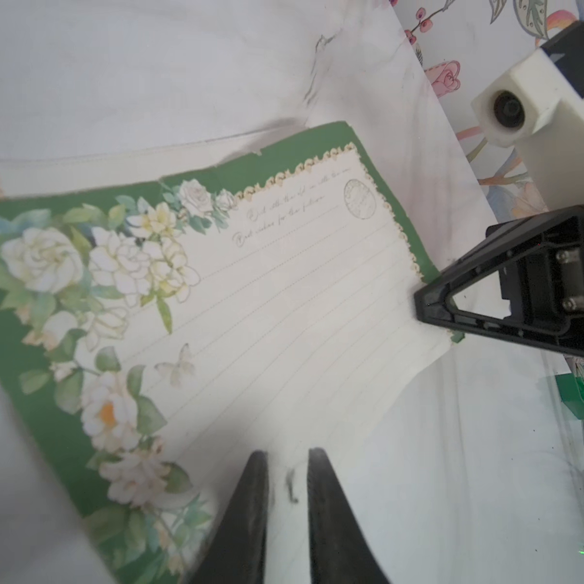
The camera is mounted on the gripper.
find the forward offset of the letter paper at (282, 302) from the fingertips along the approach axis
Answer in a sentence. Only counting the approach direction, the letter paper at (282, 302) is forward of the fingertip plane by 4.7 centimetres.
